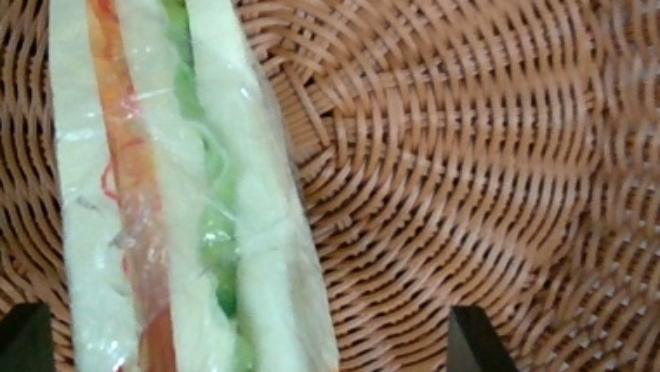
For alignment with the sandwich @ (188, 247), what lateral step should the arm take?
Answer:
1.2 centimeters left
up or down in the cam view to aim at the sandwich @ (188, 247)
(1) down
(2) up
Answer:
2
